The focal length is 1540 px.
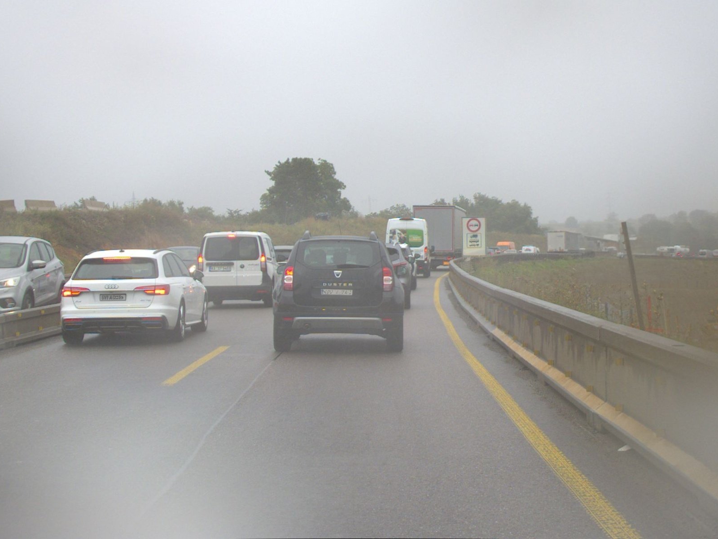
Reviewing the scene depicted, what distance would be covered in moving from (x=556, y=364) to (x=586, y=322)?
45.9 inches

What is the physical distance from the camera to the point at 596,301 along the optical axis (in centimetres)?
1421

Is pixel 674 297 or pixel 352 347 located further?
pixel 352 347

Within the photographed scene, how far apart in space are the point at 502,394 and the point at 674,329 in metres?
1.69

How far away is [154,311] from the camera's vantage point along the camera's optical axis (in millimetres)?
22031

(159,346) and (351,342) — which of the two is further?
(159,346)

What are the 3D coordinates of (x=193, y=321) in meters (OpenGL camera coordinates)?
(-2.38, -0.74, -22.17)

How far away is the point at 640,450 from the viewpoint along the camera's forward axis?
1060 centimetres

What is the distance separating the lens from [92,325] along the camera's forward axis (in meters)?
22.1

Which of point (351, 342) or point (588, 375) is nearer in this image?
point (588, 375)

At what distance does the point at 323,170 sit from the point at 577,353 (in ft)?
23.0

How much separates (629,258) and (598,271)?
0.99 ft

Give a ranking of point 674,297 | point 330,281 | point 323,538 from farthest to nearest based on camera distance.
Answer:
point 330,281, point 674,297, point 323,538

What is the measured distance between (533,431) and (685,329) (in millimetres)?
1680

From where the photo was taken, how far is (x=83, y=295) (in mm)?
22028

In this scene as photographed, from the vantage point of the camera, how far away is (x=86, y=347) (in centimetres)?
2200

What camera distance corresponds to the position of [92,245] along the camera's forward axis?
22.1 m

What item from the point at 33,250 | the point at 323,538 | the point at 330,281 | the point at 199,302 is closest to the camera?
the point at 323,538

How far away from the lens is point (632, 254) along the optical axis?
46.6 ft

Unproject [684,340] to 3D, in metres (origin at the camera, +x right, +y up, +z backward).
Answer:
(2.98, -0.64, -14.10)

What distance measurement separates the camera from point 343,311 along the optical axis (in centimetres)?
2040

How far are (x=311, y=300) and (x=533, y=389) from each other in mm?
6593

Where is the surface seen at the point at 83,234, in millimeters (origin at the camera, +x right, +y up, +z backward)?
(-3942, 498, -22032)
